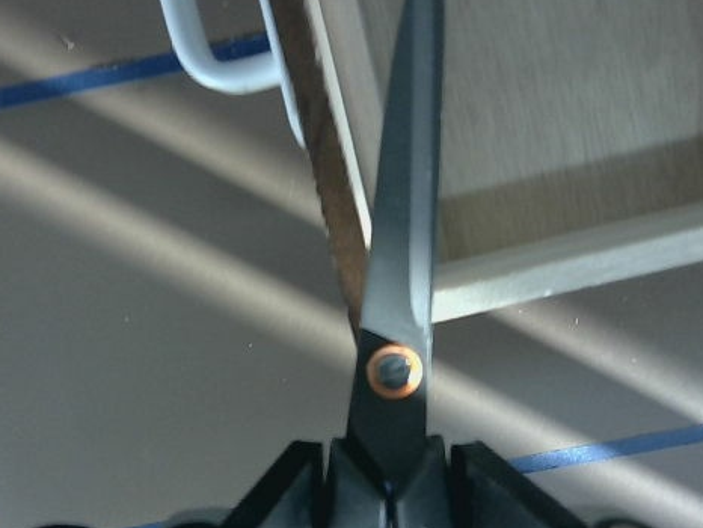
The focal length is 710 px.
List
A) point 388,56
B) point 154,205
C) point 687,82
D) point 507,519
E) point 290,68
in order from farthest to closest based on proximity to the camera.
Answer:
point 154,205, point 687,82, point 388,56, point 290,68, point 507,519

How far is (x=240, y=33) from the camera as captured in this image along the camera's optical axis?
34.7cm

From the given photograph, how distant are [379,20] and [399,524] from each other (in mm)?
134

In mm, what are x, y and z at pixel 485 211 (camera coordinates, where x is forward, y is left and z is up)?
(232, -44, 17)

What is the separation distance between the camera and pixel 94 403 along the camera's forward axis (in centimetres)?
37.0

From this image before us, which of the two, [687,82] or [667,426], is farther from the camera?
[667,426]

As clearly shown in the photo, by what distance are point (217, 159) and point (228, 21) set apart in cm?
6.6

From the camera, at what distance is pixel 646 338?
367 mm

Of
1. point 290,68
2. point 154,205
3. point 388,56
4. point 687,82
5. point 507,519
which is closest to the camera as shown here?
point 507,519

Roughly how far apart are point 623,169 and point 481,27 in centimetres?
6.5

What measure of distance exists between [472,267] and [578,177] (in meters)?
0.046

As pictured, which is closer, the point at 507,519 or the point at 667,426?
the point at 507,519

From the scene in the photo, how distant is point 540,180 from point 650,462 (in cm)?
21.9

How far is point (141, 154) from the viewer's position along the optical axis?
1.161 feet

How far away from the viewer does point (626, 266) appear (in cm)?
21.7

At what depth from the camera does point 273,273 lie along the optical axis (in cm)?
36.1

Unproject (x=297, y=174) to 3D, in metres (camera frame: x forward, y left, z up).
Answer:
(0.355, 0.027, 0.045)

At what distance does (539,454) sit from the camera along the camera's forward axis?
37.4 cm

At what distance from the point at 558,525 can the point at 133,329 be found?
297 mm

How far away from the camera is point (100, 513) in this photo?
37.8cm

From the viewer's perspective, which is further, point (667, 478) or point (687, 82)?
point (667, 478)

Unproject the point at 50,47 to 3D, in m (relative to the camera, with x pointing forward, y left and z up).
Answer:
(0.347, 0.148, 0.106)

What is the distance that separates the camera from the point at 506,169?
9.09 inches
